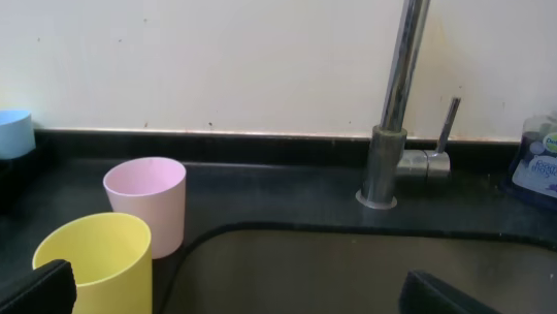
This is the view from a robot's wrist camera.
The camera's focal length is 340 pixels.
To center on the pink cup at pixel (146,202), the arm must translate left.
The z-distance from the camera to the tap at pixel (397,92) is 35 cm.
To be level with the pink cup at pixel (146,202), the gripper must still advance 17 cm.
The horizontal offset in the image from the tool tip to the tap at pixel (397,92) is 16 cm right.
